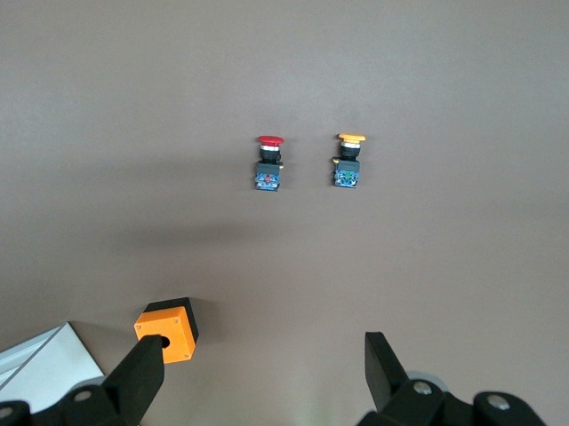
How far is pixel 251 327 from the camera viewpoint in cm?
59.8

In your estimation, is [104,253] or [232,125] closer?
[232,125]

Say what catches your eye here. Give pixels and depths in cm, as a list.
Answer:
- red button (268, 161): 49.9 cm
- yellow button (349, 160): 50.3 cm

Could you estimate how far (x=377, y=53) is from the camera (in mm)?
487

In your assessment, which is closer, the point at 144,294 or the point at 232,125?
the point at 232,125

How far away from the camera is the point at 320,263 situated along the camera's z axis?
570 mm

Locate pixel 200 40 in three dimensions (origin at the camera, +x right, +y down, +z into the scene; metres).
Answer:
(-0.120, -0.243, 0.475)

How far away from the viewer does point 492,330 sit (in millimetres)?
615

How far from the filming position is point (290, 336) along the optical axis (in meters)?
0.605

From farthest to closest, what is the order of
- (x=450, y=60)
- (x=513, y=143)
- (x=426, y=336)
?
(x=426, y=336) → (x=513, y=143) → (x=450, y=60)

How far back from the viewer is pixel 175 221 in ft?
1.782

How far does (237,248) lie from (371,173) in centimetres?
24.2

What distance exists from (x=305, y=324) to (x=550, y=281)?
0.434 m

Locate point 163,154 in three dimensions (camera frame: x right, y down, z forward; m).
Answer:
(-0.185, -0.090, 0.516)

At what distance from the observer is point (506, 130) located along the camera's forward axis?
52.2 centimetres

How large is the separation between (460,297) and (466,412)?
56.2 centimetres

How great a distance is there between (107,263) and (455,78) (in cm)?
61.0

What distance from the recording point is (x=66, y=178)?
0.520 m
